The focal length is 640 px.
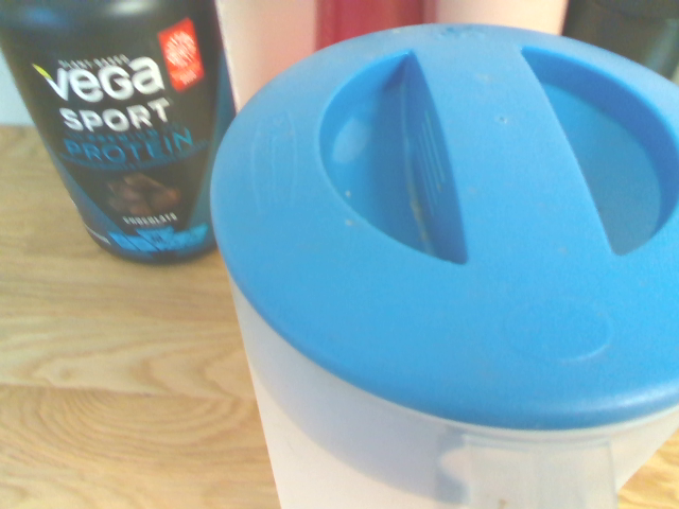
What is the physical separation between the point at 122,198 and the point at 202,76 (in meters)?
0.094

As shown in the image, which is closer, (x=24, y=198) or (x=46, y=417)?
(x=46, y=417)

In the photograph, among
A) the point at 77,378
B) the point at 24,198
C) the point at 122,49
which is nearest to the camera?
the point at 122,49

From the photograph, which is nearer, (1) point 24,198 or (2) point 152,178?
(2) point 152,178

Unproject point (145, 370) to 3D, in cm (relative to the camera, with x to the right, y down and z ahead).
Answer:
(-12.2, 7.3, 41.0)

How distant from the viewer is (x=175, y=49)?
34.7cm

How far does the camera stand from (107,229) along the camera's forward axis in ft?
1.411

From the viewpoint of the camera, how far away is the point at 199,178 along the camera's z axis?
41.0 centimetres

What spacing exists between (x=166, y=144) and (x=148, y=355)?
0.451ft

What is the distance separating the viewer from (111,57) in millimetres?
330

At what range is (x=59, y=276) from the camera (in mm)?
457

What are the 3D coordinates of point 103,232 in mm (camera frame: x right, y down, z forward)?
(-158, -16, 435)

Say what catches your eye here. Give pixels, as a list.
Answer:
- blue lid [456, 234]

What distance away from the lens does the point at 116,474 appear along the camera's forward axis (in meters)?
0.368

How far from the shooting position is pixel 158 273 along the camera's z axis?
1.511ft

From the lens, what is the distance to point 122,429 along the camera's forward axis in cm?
38.5

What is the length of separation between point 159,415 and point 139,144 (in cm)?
16.2

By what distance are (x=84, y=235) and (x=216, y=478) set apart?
0.714 feet
